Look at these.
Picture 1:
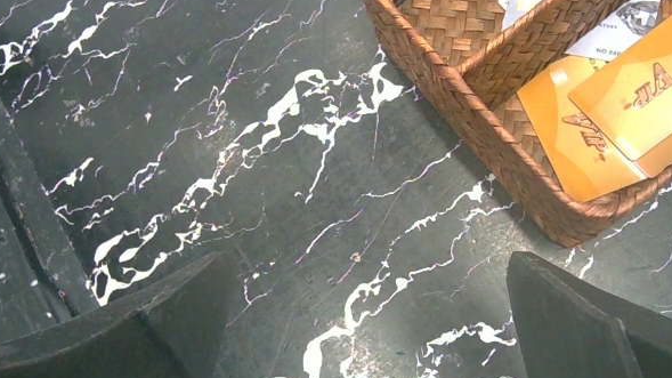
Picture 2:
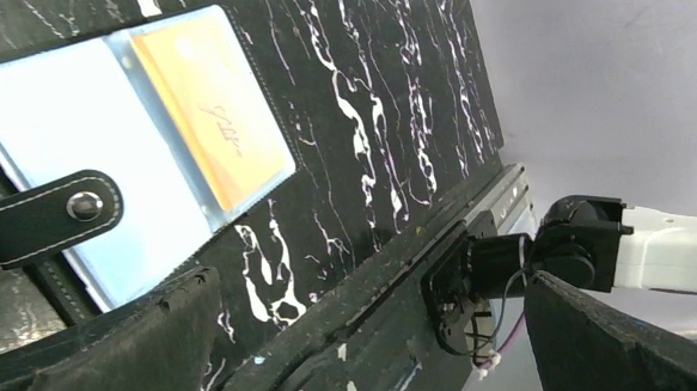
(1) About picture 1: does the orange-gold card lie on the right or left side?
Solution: right
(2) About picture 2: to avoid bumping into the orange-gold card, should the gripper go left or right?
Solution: right
